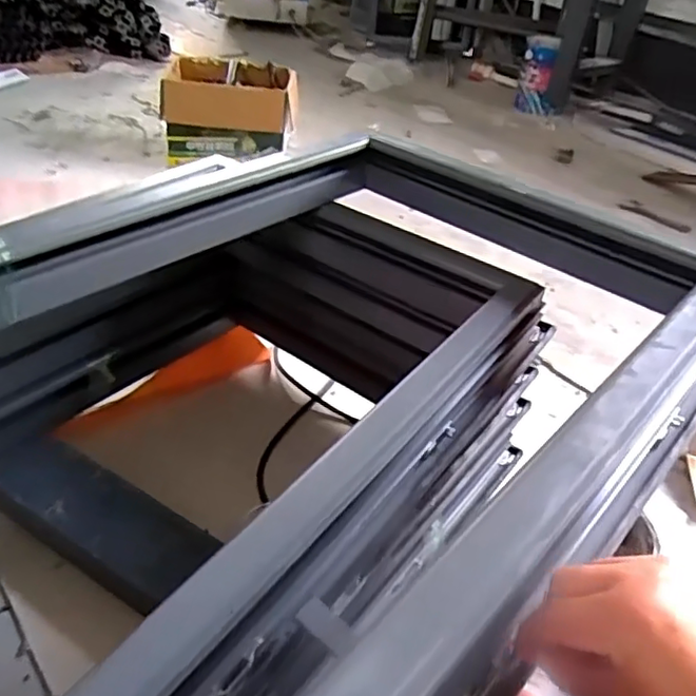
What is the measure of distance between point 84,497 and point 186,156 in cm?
119.4

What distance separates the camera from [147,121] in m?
2.059

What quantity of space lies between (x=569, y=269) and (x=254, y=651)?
54.3cm

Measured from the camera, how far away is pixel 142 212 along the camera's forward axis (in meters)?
0.659

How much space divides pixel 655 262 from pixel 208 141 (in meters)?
1.345

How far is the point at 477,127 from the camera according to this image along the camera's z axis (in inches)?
97.87

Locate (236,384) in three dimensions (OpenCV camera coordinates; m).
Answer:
(-0.186, 0.061, 1.085)

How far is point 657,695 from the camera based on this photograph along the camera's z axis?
294mm

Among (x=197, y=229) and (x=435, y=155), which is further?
(x=435, y=155)

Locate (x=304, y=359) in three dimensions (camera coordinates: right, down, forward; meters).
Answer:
(-0.072, 0.018, 1.072)

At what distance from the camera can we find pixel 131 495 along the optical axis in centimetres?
81.3

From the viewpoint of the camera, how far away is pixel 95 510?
2.569ft

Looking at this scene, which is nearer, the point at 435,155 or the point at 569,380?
the point at 435,155

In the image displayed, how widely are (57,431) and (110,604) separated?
10.32 inches

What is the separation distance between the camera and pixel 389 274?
86.8 centimetres

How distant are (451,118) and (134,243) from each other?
2107 mm

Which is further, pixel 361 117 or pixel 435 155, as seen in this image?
pixel 361 117

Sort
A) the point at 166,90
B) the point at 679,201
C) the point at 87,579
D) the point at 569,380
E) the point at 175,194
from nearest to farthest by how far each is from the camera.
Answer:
1. the point at 175,194
2. the point at 87,579
3. the point at 569,380
4. the point at 166,90
5. the point at 679,201

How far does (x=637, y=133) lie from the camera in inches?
102.95

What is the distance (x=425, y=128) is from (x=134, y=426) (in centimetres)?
174.1

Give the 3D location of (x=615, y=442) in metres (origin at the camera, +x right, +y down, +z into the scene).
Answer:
(0.175, 0.062, 0.423)

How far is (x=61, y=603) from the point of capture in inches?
29.41

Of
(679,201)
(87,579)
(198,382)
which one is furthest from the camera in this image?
(679,201)
